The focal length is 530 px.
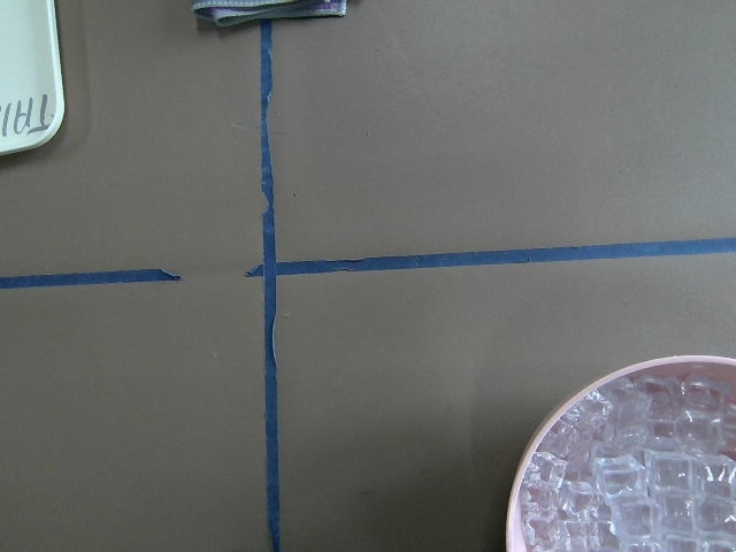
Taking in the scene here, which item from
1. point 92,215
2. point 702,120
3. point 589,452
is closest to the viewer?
point 589,452

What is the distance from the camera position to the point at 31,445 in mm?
435

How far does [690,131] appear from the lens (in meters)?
0.38

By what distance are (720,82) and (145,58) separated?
44.7 cm

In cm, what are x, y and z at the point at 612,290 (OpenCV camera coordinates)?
(17.4, 1.2, 38.2)

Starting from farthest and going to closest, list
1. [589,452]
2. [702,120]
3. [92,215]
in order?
[92,215], [702,120], [589,452]

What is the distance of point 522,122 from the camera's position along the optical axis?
39.9 centimetres

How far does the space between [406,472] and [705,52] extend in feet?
1.23

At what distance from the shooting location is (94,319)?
17.14 inches

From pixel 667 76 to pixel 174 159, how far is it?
1.258 ft

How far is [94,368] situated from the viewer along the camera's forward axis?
0.43 m

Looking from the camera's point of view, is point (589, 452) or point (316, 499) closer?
point (589, 452)

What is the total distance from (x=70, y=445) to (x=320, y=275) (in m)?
0.25

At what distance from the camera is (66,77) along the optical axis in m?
0.46

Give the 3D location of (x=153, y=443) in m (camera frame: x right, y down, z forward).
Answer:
(-0.171, 0.134, 0.421)

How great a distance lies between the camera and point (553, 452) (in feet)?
1.08

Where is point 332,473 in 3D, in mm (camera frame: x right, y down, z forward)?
(-27, 150, 400)

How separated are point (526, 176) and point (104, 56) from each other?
0.36 metres

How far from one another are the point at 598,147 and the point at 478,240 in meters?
0.11

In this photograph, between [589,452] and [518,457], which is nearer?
[589,452]

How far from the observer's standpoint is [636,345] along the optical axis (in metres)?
0.38

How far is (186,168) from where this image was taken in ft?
1.42
